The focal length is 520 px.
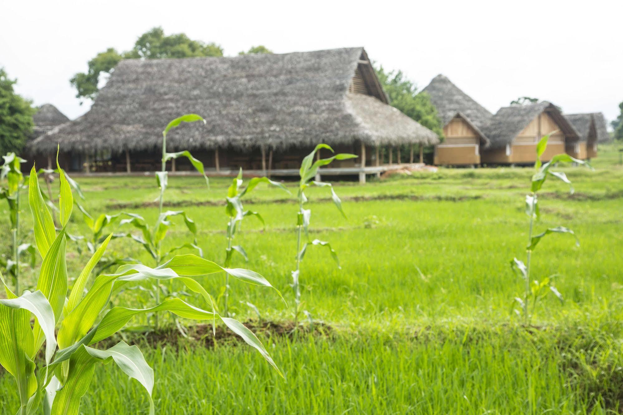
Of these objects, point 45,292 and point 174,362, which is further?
point 174,362

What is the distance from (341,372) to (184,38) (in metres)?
35.2

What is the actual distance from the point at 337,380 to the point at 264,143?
55.9 ft

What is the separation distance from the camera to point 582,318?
3061 millimetres

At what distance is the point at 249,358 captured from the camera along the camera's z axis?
9.20ft

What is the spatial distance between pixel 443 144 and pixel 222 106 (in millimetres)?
11576

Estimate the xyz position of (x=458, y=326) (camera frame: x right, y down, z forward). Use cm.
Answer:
(89, 72, 317)

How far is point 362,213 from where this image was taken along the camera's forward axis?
9.97 meters

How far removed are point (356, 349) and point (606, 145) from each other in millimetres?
59468

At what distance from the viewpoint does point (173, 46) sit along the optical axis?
3469cm

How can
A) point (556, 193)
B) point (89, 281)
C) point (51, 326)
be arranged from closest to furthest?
point (51, 326), point (89, 281), point (556, 193)

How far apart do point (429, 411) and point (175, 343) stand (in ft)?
5.16

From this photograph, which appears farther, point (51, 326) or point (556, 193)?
point (556, 193)

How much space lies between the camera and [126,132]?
20.7 metres

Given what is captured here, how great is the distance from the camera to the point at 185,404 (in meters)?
2.32

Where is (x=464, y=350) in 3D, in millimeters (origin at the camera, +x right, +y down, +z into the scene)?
(835, 782, 2852)

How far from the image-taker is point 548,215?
968 centimetres

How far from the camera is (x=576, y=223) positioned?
8.59m

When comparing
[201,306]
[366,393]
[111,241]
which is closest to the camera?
[366,393]

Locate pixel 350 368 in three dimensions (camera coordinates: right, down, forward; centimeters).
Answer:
(20, 81, 264)

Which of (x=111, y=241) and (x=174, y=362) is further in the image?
(x=111, y=241)

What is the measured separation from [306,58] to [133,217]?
21.2 m

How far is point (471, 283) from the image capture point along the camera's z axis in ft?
15.2
